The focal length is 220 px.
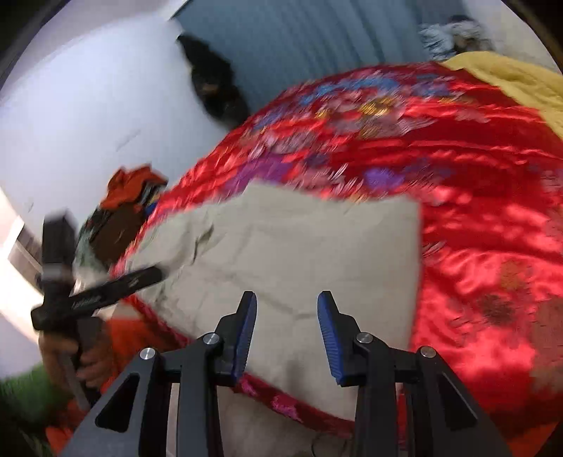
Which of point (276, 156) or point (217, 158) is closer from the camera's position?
point (276, 156)

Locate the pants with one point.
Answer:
(281, 246)

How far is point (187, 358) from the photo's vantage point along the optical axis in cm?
6.0

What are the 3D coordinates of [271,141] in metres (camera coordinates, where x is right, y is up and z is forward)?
(-0.040, 0.266, 0.556)

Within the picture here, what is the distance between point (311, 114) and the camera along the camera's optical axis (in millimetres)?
599

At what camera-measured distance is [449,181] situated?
208 mm

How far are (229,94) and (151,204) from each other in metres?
1.646

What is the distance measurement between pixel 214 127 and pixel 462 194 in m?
2.814

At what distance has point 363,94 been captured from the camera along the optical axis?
22.95 inches

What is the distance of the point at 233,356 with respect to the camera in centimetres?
6.7

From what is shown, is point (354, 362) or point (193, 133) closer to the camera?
point (354, 362)

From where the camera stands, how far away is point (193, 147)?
220.8 cm

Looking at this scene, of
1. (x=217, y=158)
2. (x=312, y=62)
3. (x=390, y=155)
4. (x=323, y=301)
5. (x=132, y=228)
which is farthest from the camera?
(x=312, y=62)

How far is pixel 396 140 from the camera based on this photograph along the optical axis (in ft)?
1.049

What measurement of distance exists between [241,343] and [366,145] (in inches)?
15.00

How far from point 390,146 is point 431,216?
18.2 centimetres

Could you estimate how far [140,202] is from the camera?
52.11 inches

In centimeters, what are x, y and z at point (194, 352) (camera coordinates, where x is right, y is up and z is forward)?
(-3.2, -4.1, 6.3)
